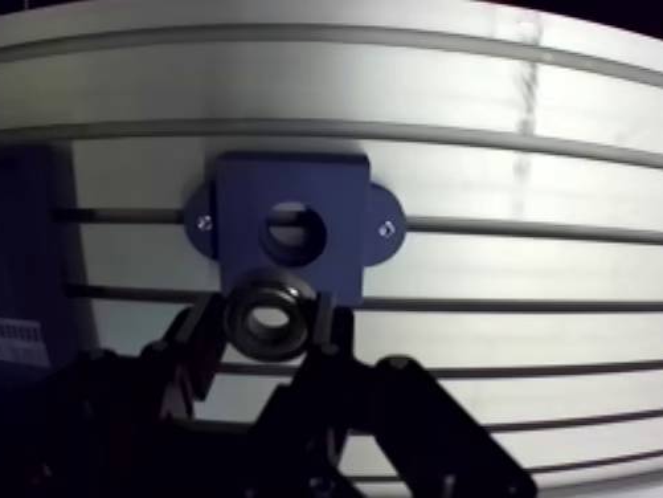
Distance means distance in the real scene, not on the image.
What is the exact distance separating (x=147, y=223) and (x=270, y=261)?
0.261 feet

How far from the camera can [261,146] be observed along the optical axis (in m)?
0.259

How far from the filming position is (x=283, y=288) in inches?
6.71

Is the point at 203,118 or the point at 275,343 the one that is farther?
the point at 203,118

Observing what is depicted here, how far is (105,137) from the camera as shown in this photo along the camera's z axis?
26.0 cm

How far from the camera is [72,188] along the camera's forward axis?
10.52 inches

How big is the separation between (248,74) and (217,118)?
29mm

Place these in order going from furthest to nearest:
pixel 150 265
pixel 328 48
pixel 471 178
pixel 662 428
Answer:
pixel 662 428, pixel 150 265, pixel 471 178, pixel 328 48

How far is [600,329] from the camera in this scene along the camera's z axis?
30.2cm

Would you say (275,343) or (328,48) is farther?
(328,48)

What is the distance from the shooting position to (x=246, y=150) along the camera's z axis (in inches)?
10.23

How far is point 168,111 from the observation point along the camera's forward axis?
0.252 meters

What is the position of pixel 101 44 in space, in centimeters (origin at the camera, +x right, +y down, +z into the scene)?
(-12.8, -11.3, 24.2)

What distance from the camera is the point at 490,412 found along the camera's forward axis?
32.7 centimetres

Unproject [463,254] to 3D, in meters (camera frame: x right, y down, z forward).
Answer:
(0.075, 0.003, 0.282)

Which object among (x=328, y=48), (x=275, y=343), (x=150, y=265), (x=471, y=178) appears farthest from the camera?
(x=150, y=265)

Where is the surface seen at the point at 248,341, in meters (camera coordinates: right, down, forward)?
(-0.029, 0.032, 0.173)

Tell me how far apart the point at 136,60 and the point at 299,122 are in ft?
0.311

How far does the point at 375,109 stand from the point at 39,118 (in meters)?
0.192

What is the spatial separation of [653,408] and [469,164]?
26.0 cm

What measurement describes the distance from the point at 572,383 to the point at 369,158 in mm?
212

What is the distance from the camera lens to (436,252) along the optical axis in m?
0.282

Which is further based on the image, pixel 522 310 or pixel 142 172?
pixel 522 310
